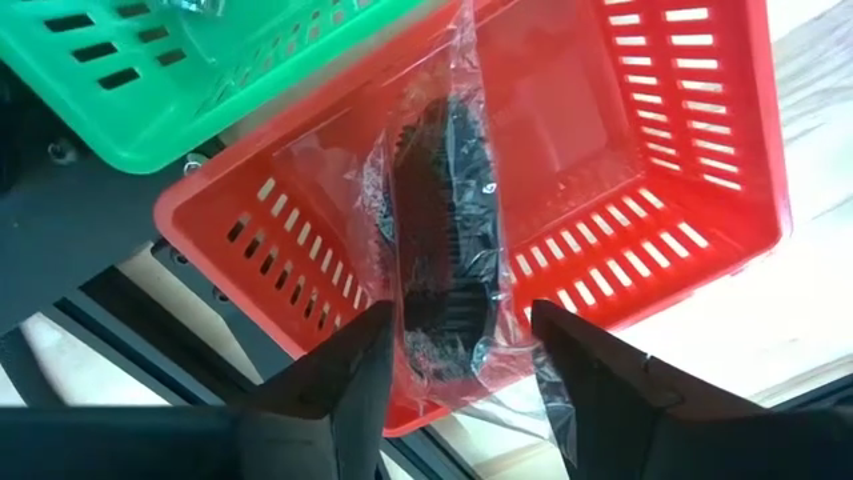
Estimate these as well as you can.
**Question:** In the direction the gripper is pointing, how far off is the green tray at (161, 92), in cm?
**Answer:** 2.8 centimetres

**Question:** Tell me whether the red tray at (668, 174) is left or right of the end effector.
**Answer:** right

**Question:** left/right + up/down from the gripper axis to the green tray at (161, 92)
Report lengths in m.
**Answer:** 0.084 metres to the left, 0.054 metres up

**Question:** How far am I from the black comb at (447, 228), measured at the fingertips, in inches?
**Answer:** 1.2 inches

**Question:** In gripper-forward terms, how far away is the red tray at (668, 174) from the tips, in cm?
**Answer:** 6.6 centimetres

